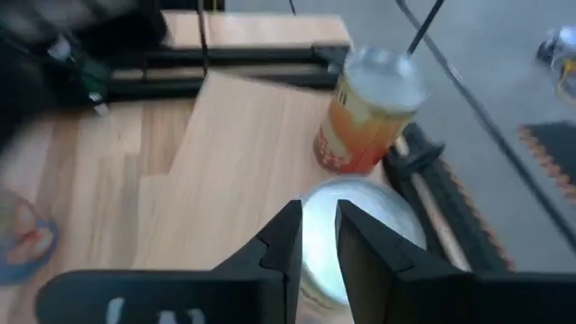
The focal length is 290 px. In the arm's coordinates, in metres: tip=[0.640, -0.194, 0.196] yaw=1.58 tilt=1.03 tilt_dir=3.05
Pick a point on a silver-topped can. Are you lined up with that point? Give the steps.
Silver-topped can: pixel (324, 230)
Going straight down, the gripper lands at: (271, 310)
Error right in the picture ≈ 0.012 m
Error up in the picture ≈ 0.011 m
Picture right, in the arm's axes = (cos(yaw), sin(yaw)) = (cos(1.58), sin(1.58)) = (-0.009, 1.000)
Picture up, in the arm's axes = (-sin(yaw), cos(yaw)) = (-1.000, -0.009)
Move = error right × picture right + error up × picture up = 0.012 × (-0.009, 1.000) + 0.011 × (-1.000, -0.009) = (-0.011, 0.012) m
New position = tip + move = (0.640, -0.194) + (-0.011, 0.012) = (0.629, -0.182) m
Distance to move = √((-0.011)² + 0.012²) = 0.016 m
Lined up (within 0.02 m)? 0.016 < 0.02, so yes
